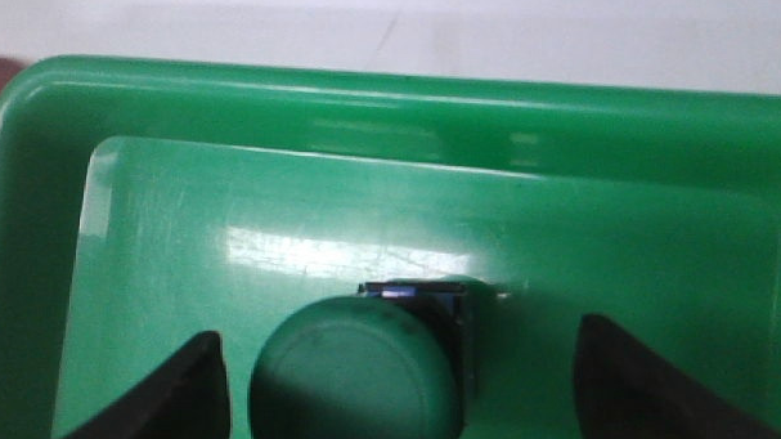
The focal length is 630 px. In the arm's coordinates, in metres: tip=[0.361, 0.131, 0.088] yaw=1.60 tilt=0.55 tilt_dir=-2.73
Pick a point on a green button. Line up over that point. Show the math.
Green button: at (355, 406)
Where the gripper would land: (409, 372)
Error right in the image ≈ -0.009 m
Error up in the image ≈ -0.006 m
Image right, in the arm's axes = (cos(yaw), sin(yaw)) = (cos(1.60), sin(1.60)) = (-0.029, 1.000)
Image up, in the arm's axes = (-sin(yaw), cos(yaw)) = (-1.000, -0.029)
Move = error right · image right + error up · image up = -0.009 · (-0.029, 1.000) + (-0.006) · (-1.000, -0.029) = (0.006, -0.009) m
Goal = tip + move = (0.361, 0.131) + (0.006, -0.009) = (0.367, 0.122) m
Distance to move = √(0.006² + (-0.009)²) = 0.011 m
Lined up already (within 0.02 m)? 0.011 < 0.02, so yes
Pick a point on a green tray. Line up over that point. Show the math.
Green tray: at (241, 193)
Where the gripper would land: (409, 372)
Error right in the image ≈ -0.071 m
Error up in the image ≈ 0.047 m
Image right, in the arm's axes = (cos(yaw), sin(yaw)) = (cos(1.60), sin(1.60)) = (-0.029, 1.000)
Image up, in the arm's axes = (-sin(yaw), cos(yaw)) = (-1.000, -0.029)
Move = error right · image right + error up · image up = -0.071 · (-0.029, 1.000) + 0.047 · (-1.000, -0.029) = (-0.045, -0.072) m
Goal = tip + move = (0.361, 0.131) + (-0.045, -0.072) = (0.316, 0.059) m
Distance to move = √((-0.045)² + (-0.072)²) = 0.085 m
Lined up already (within 0.02 m)? 0.085 ≥ 0.02, so no
